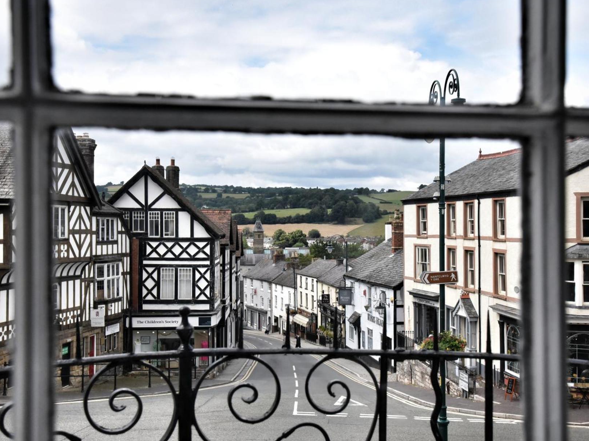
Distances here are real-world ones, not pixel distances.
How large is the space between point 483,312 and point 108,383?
12006 mm

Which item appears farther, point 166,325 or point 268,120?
point 166,325

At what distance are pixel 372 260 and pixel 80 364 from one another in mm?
25814

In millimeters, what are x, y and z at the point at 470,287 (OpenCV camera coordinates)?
(5900, 2251, 17891)

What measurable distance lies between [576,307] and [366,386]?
6476 mm

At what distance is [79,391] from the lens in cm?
1469

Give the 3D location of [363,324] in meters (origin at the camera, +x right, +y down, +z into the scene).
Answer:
(3.42, 5.11, 26.35)

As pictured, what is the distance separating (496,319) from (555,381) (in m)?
16.6

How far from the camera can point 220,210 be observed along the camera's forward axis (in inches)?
929

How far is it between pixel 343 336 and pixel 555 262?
89.1 feet

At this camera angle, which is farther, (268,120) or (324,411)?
(324,411)

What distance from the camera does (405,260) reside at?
71.0ft

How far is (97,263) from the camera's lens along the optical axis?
17.0m

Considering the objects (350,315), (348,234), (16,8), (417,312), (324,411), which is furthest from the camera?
(348,234)

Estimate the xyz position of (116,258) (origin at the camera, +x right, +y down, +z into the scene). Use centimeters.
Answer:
(-599, 127, 1814)

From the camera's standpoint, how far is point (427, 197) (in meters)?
19.2

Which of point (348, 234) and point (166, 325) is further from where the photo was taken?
point (348, 234)

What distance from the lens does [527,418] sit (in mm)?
843

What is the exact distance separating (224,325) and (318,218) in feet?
48.3

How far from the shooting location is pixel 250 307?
1985 inches

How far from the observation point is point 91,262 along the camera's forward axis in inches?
650

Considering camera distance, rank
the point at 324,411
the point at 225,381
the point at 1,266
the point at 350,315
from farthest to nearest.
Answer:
1. the point at 350,315
2. the point at 225,381
3. the point at 1,266
4. the point at 324,411

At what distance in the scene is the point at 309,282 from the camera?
36161 millimetres
